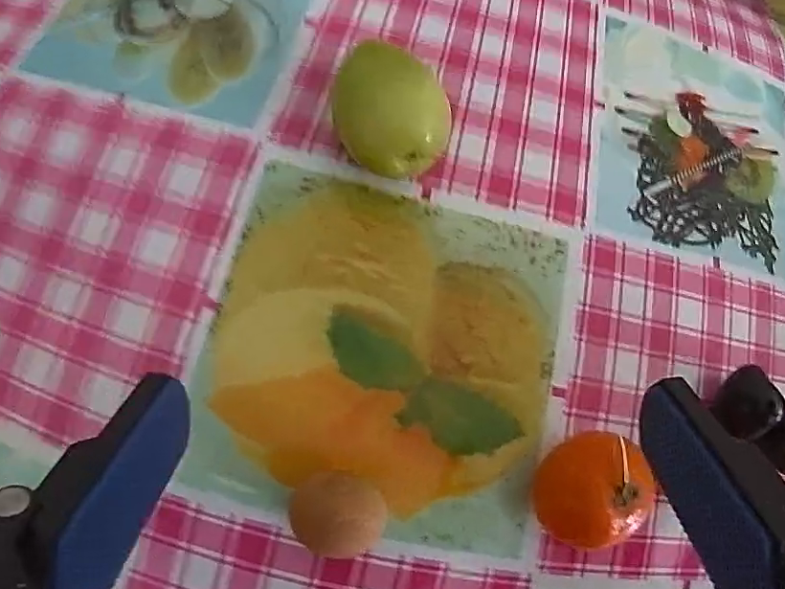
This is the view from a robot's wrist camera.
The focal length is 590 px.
Q1. If the image were displayed upside down on a monitor, which of the green fruit at pixel column 391, row 109 or the small brown fruit at pixel column 338, row 511 would a viewer see further down the screen?
A1. the green fruit

Q2. If you convert top-origin pixel y to y-up coordinates using y' = height - y, which has the smaller y', the green fruit at pixel column 391, row 109 or the small brown fruit at pixel column 338, row 511?
A2. the small brown fruit

Q3. If one person said the tangerine at pixel column 594, row 487 is left of the small brown fruit at pixel column 338, row 511 and another said the small brown fruit at pixel column 338, row 511 is left of the tangerine at pixel column 594, row 487, which claim would be wrong, the second claim or the first claim?
A3. the first claim

Q4. If a laser pointer's dot moved from the small brown fruit at pixel column 338, row 511 to the tangerine at pixel column 594, row 487 on a screen displaying this picture, would it travel left or right?
A4. right

